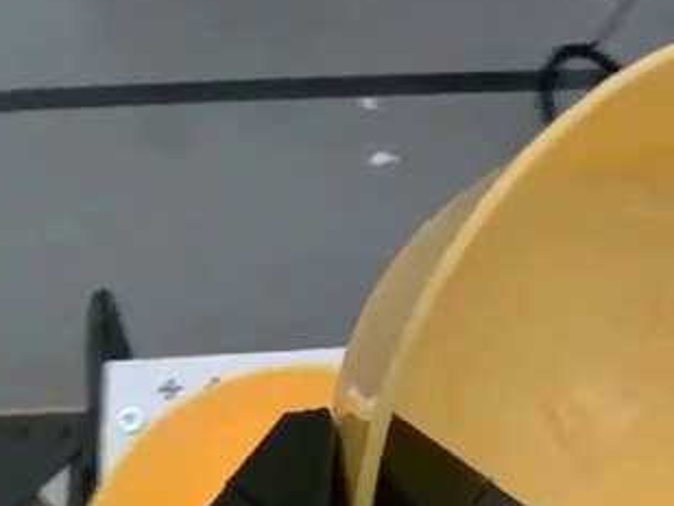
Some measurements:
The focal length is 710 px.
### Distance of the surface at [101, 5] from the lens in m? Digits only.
1.82

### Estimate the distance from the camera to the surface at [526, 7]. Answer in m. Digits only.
1.91

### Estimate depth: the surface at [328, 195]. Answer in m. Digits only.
1.52

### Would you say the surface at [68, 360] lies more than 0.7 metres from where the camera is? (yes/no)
yes

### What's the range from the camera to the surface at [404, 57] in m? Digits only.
1.78

